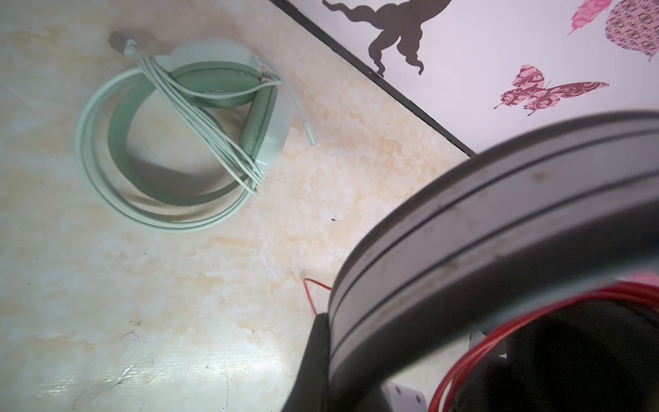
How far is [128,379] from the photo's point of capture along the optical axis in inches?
10.34

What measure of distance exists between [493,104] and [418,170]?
240 mm

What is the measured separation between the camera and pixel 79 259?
24.4cm

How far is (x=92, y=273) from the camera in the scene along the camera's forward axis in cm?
24.9

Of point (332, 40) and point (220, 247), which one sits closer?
point (220, 247)

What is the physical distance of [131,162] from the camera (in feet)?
0.883

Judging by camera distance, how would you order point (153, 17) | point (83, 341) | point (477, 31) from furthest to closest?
1. point (477, 31)
2. point (153, 17)
3. point (83, 341)

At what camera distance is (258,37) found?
1.174 feet

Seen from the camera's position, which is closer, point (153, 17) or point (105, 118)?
point (105, 118)

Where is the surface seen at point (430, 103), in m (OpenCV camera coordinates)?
(0.256, -0.225, 0.604)

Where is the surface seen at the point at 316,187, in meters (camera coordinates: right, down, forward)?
(-0.029, -0.013, 0.410)

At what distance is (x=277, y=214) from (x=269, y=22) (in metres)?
0.288

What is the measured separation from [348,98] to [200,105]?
0.911 feet

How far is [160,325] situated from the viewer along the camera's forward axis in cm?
28.0

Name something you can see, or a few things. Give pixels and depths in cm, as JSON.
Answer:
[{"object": "mint headphones", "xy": [178, 149], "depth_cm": 29.5}]

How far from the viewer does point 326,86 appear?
428 millimetres

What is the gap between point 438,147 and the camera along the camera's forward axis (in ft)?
2.063

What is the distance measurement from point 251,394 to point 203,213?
10.15 inches
